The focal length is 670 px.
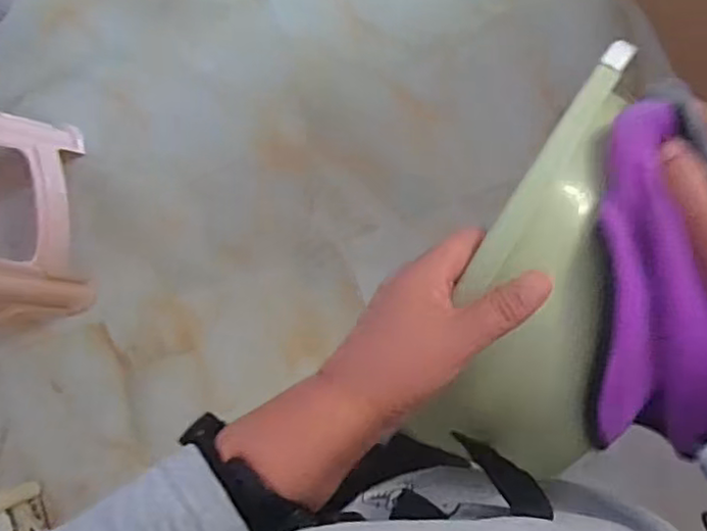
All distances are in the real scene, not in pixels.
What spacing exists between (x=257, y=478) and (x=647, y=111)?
27.3 centimetres

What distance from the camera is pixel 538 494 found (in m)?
0.348

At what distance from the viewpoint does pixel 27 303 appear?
1340 mm

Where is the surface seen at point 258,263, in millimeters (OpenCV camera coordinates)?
(-190, -2, 1376)

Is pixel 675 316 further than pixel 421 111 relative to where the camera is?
No

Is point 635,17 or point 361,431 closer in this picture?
point 361,431

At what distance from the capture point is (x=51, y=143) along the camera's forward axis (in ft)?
4.409

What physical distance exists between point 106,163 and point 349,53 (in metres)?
0.541

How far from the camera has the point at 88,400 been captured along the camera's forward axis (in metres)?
1.488

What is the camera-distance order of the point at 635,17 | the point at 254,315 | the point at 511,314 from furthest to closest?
the point at 254,315 → the point at 635,17 → the point at 511,314

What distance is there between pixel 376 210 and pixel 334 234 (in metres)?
0.098

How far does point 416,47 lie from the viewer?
1.299m

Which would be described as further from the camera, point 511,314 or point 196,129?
point 196,129

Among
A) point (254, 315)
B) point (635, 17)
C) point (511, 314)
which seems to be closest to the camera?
point (511, 314)

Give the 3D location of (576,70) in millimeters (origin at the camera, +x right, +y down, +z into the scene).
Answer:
(416, -361, 1237)

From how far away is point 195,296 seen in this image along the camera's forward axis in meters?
1.393

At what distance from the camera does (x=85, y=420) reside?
149.4 cm

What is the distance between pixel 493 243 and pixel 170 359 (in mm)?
1155

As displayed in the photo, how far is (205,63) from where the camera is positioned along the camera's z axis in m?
1.401

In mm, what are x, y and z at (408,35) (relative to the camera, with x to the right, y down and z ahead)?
(107, -441, 1303)

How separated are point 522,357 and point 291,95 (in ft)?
3.507

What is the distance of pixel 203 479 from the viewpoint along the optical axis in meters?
0.304

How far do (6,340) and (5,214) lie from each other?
11.22 inches
